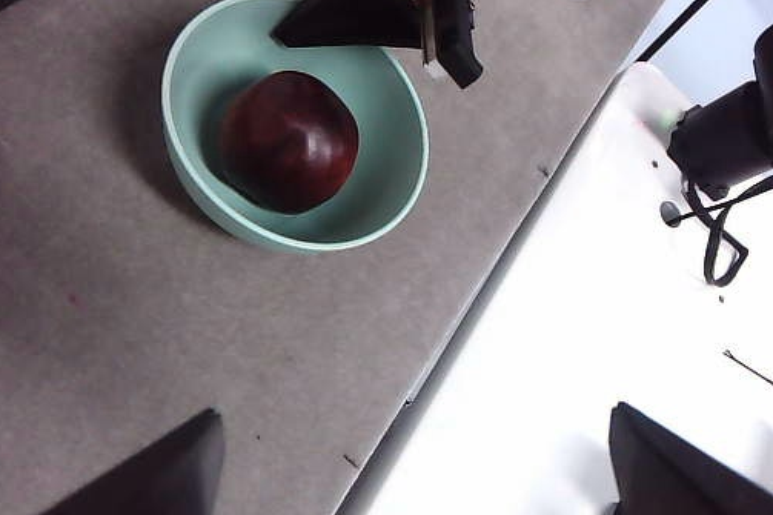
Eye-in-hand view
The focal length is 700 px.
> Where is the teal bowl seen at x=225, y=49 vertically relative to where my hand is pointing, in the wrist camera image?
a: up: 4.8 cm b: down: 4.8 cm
a
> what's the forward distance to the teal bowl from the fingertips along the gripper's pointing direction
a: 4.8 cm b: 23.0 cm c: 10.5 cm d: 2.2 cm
b
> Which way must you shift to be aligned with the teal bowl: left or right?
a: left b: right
a
